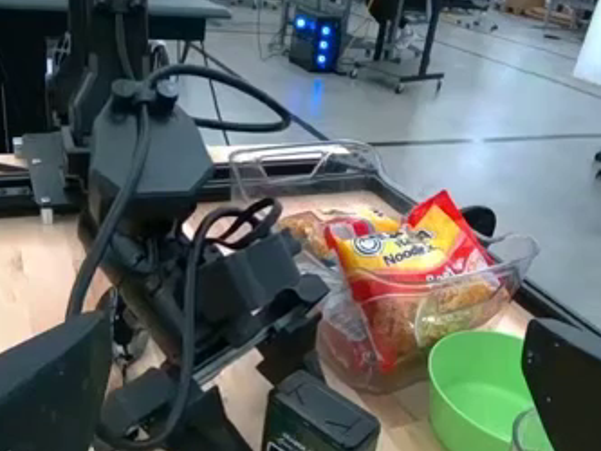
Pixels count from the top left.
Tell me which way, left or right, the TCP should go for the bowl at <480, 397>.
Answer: Right
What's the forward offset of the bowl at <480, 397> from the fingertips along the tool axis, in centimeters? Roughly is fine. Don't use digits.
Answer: Twenty-eight centimetres
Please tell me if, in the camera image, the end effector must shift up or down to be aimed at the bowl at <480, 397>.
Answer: Down
